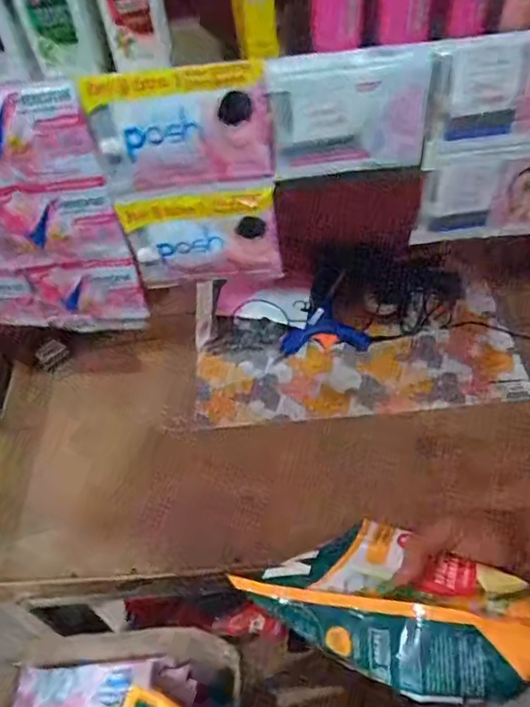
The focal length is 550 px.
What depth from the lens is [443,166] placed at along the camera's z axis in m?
0.431

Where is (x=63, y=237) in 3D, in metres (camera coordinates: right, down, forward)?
(-0.175, -0.101, 0.479)

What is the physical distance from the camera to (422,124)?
1.351ft

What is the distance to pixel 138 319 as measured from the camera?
0.560 meters

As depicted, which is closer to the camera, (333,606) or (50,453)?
(333,606)

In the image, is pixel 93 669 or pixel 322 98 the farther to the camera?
pixel 93 669

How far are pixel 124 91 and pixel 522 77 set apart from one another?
284 mm

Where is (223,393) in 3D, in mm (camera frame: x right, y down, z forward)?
(-61, 59, 815)

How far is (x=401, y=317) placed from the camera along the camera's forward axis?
0.855 m

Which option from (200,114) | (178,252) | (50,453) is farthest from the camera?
(50,453)

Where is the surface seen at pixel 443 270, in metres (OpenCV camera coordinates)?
(0.281, -0.130, 0.870)

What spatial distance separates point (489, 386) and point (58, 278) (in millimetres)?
580

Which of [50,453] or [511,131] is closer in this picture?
[511,131]

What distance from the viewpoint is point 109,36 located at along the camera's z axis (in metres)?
0.509

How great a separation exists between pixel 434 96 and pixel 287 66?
10.9cm

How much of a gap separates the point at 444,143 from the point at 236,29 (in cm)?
26.7

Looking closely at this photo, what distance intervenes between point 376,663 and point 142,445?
0.488m

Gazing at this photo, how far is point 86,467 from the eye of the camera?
0.776 meters

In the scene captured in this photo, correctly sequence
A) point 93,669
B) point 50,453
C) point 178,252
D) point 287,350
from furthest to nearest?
point 287,350 > point 50,453 > point 93,669 > point 178,252

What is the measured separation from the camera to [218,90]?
0.391 meters

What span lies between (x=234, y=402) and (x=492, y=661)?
501 mm

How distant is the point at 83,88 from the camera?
400 mm

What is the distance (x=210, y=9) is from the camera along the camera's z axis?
0.564 metres
